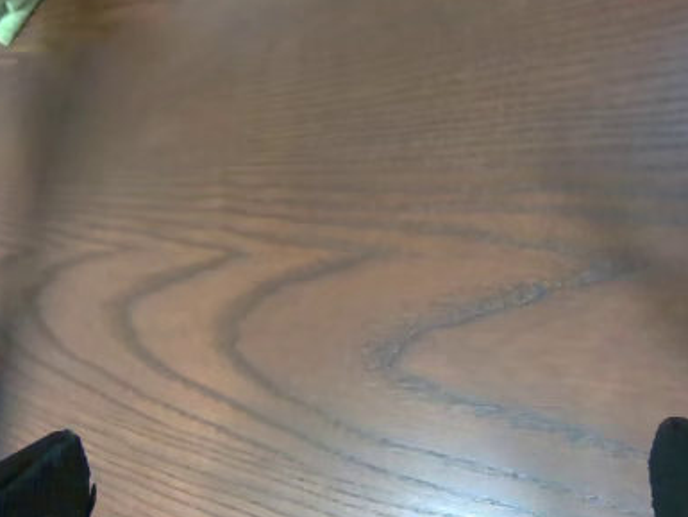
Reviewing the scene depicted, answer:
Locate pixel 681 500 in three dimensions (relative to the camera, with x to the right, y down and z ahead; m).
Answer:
(0.051, 0.036, 0.085)

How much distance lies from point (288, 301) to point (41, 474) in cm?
20.1

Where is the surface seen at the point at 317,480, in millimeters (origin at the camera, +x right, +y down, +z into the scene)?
(-11, 96, 251)

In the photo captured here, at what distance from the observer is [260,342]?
0.29 meters

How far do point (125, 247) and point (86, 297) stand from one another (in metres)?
0.05

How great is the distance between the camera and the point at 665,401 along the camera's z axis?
18.3 centimetres

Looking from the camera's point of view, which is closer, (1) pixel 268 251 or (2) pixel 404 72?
(2) pixel 404 72

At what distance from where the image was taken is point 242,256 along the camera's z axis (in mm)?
310

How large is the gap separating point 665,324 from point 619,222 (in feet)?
0.13

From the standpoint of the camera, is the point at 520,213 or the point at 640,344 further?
the point at 520,213

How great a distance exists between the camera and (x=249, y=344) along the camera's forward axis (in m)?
0.29

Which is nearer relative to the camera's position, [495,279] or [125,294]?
[495,279]

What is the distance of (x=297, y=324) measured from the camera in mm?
278

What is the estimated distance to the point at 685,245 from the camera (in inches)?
7.49

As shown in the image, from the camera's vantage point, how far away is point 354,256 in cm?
26.7

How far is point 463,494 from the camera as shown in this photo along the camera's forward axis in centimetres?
21.3

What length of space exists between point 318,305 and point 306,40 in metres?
0.15

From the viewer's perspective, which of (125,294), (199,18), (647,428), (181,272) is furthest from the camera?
(199,18)

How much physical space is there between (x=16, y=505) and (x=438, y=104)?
0.744ft

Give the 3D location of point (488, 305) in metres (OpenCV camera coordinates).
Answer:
(0.056, 0.018, 0.225)

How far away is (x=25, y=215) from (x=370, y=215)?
1.070 feet

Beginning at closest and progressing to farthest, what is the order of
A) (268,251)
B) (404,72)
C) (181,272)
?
(404,72)
(268,251)
(181,272)

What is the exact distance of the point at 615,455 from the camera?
0.19m
